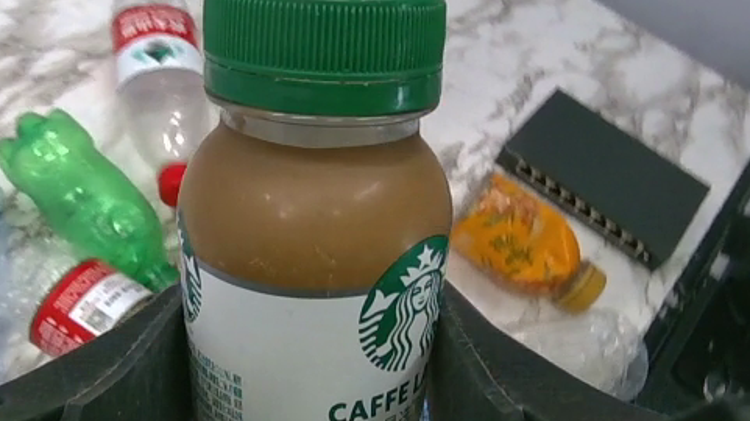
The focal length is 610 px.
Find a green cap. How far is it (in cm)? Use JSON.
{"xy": [300, 42], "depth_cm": 8.4}
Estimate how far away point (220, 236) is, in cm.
9.6
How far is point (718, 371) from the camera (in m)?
0.447
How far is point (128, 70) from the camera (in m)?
0.468
